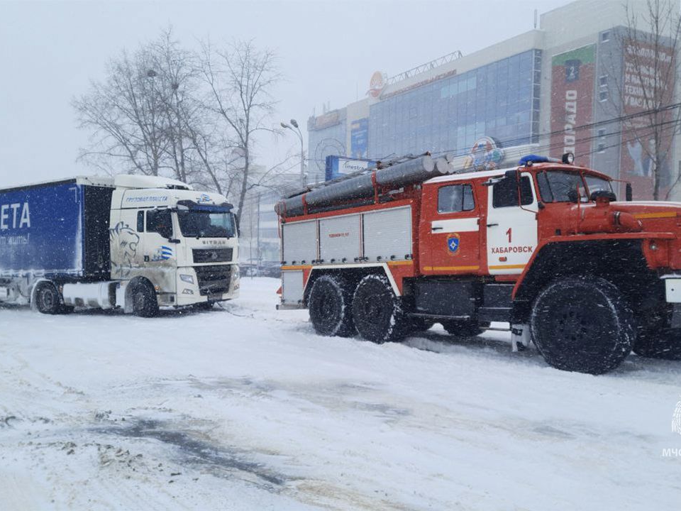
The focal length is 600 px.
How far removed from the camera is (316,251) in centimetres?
1155

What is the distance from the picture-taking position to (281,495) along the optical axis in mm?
3630

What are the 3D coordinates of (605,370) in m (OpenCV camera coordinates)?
(3.09, 1.35, 6.86)

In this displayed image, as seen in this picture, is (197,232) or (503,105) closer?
(197,232)

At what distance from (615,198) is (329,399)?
467cm

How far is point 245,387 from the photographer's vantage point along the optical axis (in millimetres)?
6619

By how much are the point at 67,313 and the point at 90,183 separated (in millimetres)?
3873

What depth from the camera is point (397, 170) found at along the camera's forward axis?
9.71m

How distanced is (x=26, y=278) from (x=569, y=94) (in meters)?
47.1

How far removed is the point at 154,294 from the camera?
15.2 metres

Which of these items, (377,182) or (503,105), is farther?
(503,105)

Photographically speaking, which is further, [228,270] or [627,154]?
[627,154]

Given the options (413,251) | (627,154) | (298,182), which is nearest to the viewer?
(413,251)

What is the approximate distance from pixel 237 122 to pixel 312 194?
1749 cm

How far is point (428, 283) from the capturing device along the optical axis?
30.4 ft

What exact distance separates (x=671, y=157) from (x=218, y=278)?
160 ft

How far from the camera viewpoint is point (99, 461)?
14.0 ft

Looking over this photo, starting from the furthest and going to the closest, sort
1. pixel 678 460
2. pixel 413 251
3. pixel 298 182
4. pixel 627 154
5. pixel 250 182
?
pixel 627 154
pixel 298 182
pixel 250 182
pixel 413 251
pixel 678 460

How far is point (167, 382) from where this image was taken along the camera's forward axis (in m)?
6.91

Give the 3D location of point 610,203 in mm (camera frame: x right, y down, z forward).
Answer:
(3385, -655, 7363)

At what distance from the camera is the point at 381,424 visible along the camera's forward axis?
5133 millimetres

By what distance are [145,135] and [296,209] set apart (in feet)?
69.1

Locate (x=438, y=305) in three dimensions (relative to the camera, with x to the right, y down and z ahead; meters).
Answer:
(1.49, 0.76, 9.09)
